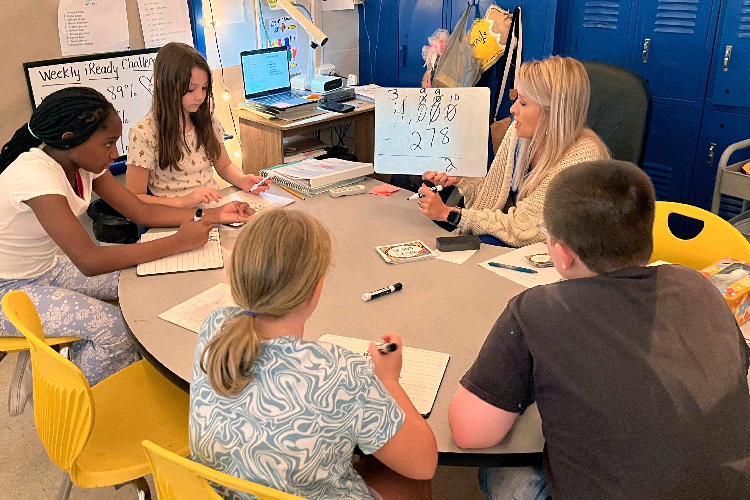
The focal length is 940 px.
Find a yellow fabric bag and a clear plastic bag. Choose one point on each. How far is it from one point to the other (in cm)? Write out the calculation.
Yellow fabric bag: at (490, 35), depth ~ 356.0 cm
Clear plastic bag: at (458, 58), depth ~ 361.7 cm
Gap in the image plane ~ 13.8 cm
Depth gap = 361.7 - 356.0 = 5.7 cm
Distance = sqrt(gap in the image plane**2 + depth gap**2) = sqrt(13.8**2 + 5.7**2) = 14.9 cm
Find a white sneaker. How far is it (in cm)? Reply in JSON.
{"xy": [20, 384], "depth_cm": 246.3}
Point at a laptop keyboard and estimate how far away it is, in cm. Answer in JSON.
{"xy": [280, 97], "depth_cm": 366.6}
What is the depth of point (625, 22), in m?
3.397
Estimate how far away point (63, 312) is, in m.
2.461
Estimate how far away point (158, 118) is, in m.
2.773
